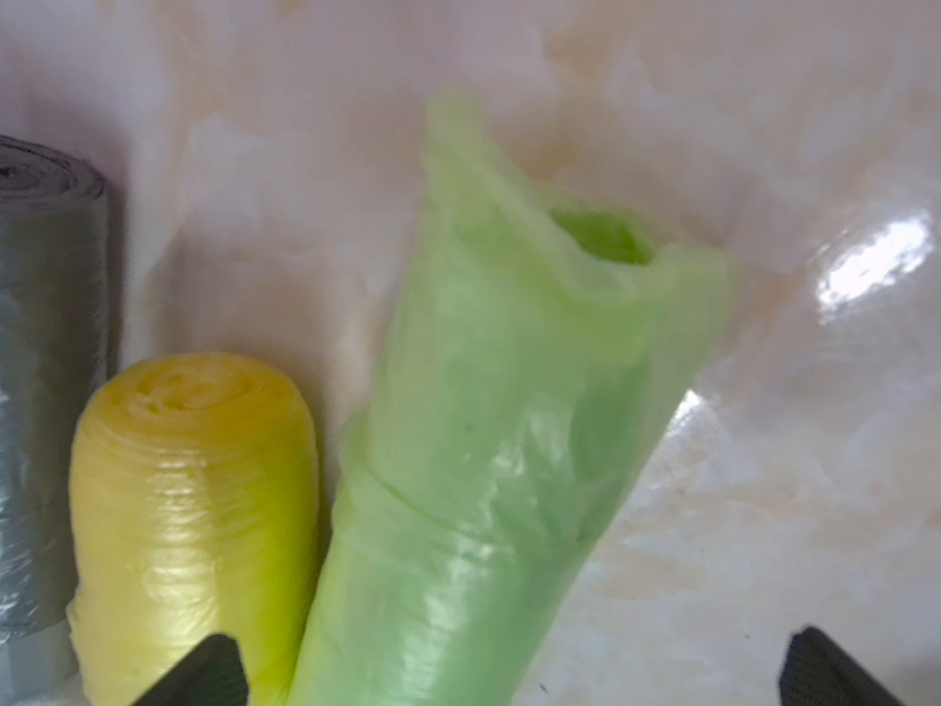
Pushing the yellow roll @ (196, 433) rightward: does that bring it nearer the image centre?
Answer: yes
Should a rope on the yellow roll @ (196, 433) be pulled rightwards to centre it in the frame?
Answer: yes
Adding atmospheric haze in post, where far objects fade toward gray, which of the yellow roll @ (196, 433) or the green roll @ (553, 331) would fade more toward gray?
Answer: the yellow roll
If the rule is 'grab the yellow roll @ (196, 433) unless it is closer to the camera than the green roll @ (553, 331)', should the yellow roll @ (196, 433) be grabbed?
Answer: yes
